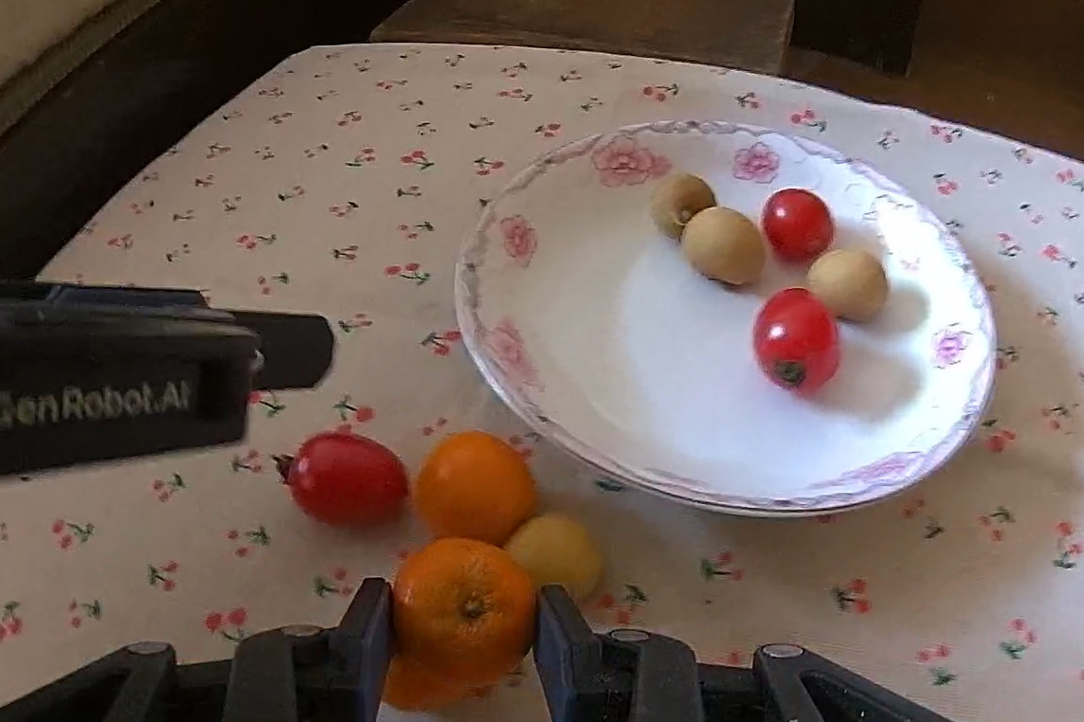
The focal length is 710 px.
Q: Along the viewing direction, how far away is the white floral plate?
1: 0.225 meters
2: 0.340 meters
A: 1
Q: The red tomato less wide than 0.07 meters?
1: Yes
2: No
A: 1
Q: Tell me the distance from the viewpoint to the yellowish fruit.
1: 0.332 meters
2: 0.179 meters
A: 2
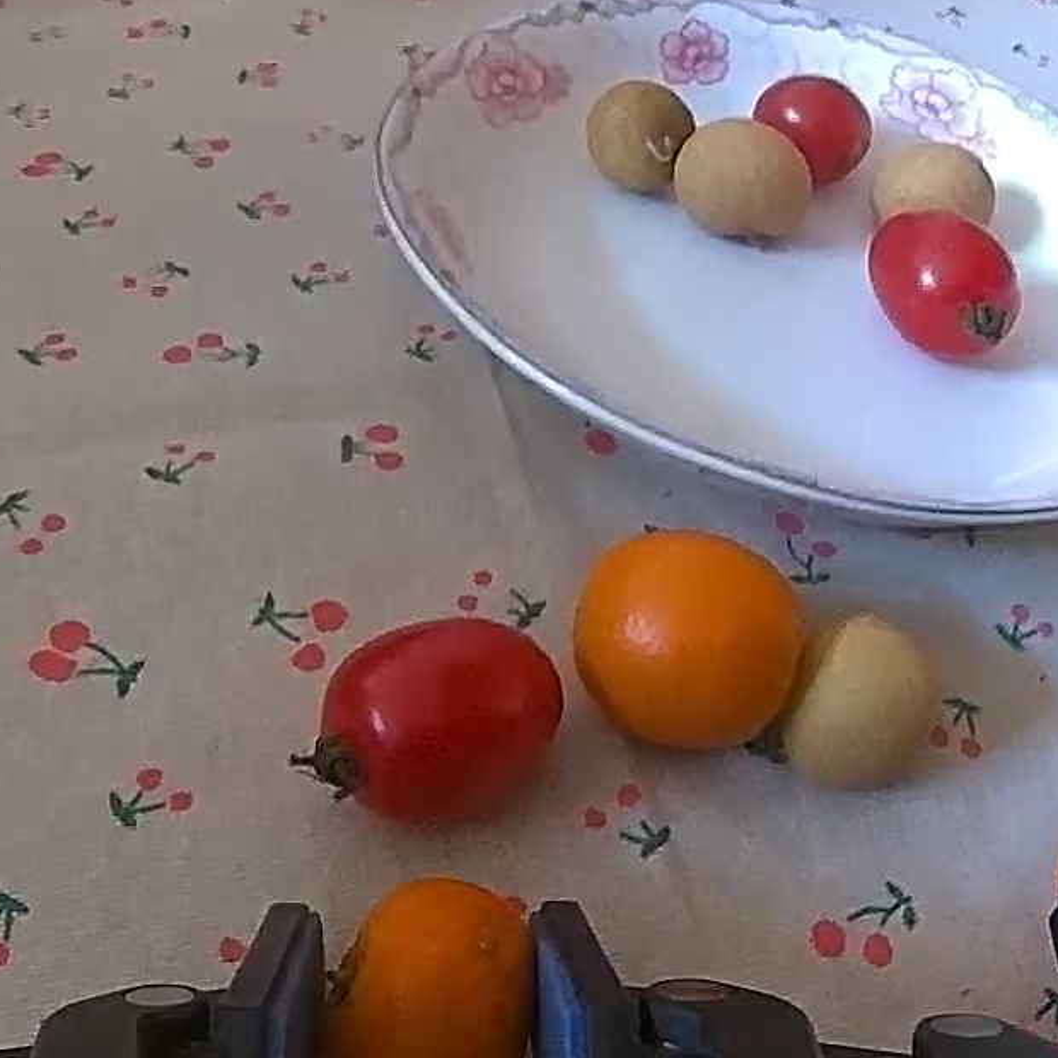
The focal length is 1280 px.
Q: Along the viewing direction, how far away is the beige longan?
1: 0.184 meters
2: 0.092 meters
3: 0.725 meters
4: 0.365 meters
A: 1
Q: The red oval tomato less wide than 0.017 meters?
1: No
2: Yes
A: 1
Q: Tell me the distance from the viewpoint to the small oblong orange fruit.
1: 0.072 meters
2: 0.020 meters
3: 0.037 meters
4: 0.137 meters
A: 4
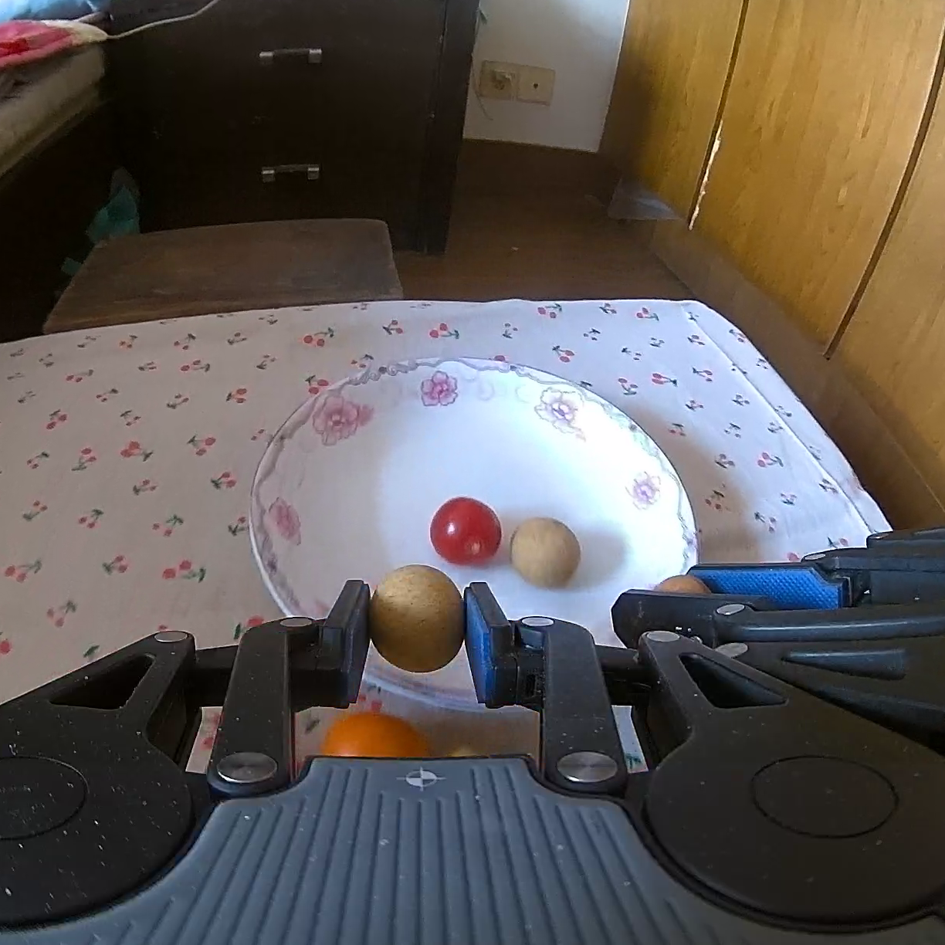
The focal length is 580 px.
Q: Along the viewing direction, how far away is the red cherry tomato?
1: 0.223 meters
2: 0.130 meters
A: 1
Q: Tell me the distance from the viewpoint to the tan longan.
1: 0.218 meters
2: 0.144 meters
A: 1
